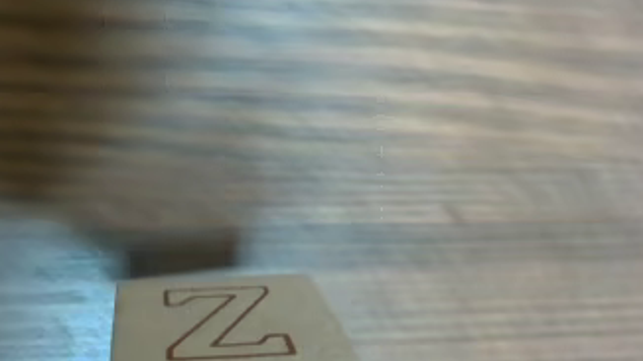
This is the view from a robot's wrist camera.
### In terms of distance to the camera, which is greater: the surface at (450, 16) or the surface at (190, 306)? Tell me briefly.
It would be the surface at (450, 16).

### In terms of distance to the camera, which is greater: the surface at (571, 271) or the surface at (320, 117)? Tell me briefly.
It would be the surface at (571, 271).

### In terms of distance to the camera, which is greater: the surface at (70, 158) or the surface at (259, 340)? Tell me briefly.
It would be the surface at (70, 158).

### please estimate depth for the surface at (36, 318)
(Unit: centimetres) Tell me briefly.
Close to 11.4 cm.

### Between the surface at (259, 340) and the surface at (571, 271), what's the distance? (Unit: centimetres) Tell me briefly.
~9.3 cm

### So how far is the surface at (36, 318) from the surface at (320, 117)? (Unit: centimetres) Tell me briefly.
~6.5 cm

